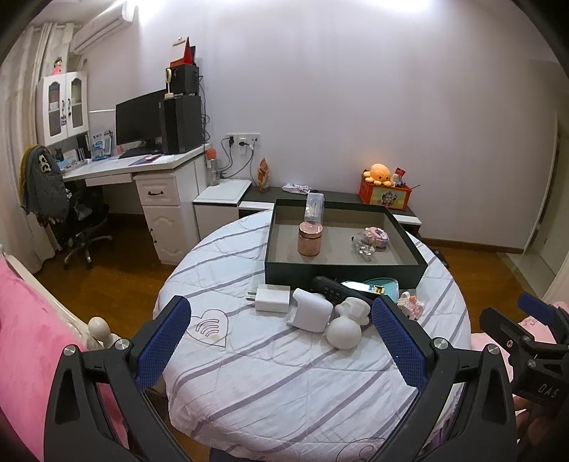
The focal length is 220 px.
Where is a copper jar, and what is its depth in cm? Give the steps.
Pixel: (309, 231)
Endpoints: (307, 256), (311, 222)
Size in pixels = √((311 − 307)² + (256 − 222)²) = 34 px
Actual size ≈ 6.5 cm
Depth = focal length × actual size / size in pixels = 220 × 6.5 / 34 = 42.1 cm
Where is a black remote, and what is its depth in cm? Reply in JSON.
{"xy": [334, 292], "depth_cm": 29.3}
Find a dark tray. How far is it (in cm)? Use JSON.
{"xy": [394, 267], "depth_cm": 31.4}
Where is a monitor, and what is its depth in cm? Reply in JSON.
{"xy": [137, 116], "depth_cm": 120.4}
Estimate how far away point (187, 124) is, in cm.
115.7
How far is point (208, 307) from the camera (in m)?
0.306
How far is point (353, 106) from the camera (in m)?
1.229
